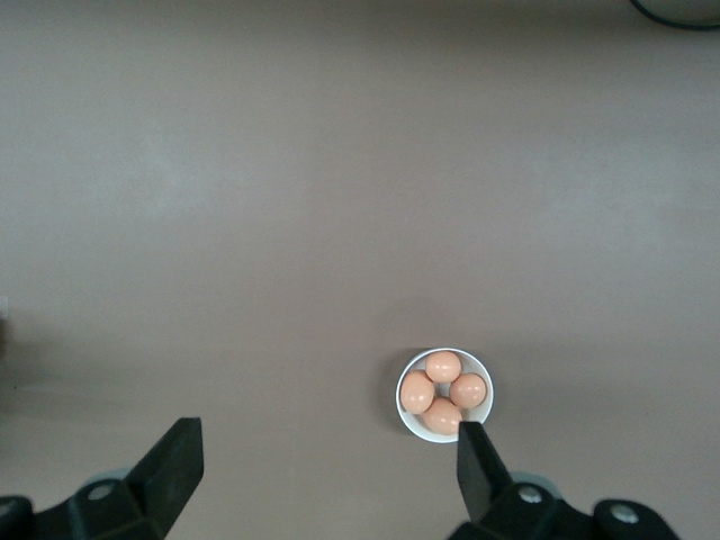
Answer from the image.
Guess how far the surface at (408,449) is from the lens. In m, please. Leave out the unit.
0.579
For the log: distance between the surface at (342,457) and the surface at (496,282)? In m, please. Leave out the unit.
0.307
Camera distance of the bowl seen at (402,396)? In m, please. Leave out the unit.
0.528
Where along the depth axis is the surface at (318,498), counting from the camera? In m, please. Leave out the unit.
0.581
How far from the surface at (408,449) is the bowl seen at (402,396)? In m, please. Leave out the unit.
0.101
